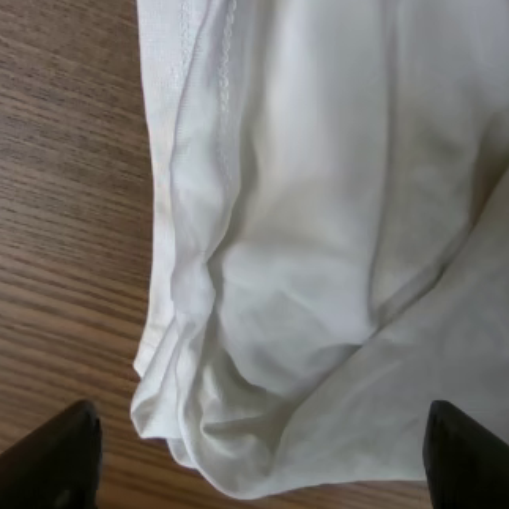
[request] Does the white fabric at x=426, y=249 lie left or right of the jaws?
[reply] right
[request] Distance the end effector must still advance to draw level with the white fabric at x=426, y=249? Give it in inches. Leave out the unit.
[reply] 2.6
